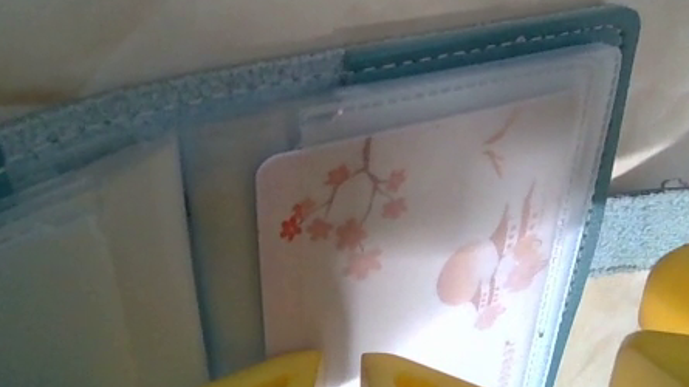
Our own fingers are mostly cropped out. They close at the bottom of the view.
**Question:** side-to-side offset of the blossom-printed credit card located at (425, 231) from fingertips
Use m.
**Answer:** 0.013 m to the right

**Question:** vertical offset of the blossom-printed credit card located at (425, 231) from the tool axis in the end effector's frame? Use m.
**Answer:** 0.021 m up

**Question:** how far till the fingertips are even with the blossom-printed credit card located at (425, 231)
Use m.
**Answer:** approximately 0.010 m

